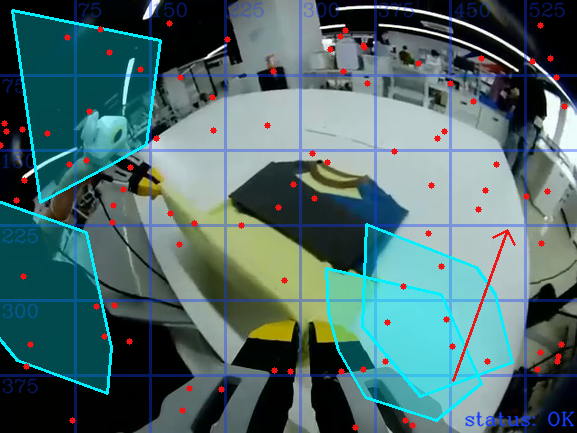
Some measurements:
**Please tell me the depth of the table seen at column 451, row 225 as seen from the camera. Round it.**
Approx. 0.27 m

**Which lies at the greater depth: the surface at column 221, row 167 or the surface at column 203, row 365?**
The surface at column 221, row 167

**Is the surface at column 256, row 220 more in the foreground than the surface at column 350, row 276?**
No

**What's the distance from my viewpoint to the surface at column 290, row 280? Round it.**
Approx. 0.26 m

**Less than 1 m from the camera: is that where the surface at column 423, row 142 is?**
Yes

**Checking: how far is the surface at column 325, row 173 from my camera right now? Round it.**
Approx. 0.40 m

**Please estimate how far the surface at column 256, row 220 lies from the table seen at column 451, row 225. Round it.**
Approx. 0.37 m

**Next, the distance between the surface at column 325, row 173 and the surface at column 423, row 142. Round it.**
Approx. 0.36 m

